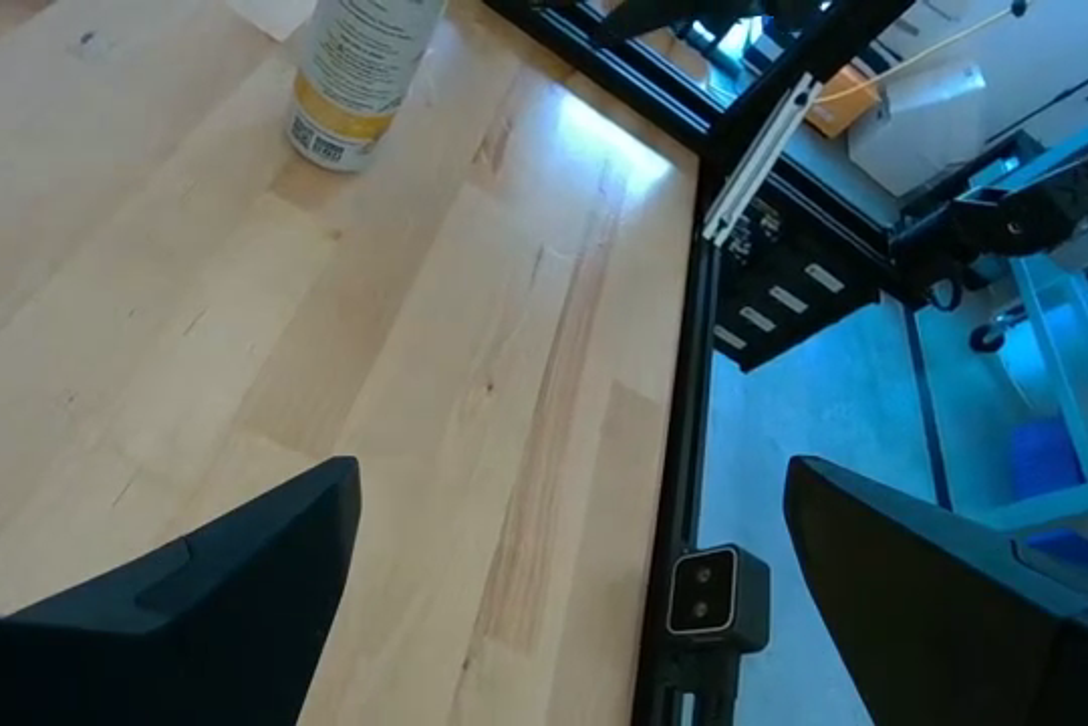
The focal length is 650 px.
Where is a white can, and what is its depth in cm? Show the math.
Location: (371, 33)
Endpoints: (306, 50), (406, 93)
Apparent span = sqrt((406 - 306)^2 + (93 - 50)^2) = 109 px
Real span ≈ 5.4 cm
Distance = focal length * real span / apparent span = 650 * 5.4 / 109 = 32.2 cm
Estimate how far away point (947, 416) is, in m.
2.33
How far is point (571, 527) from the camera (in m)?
0.35
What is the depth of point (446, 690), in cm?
28.4
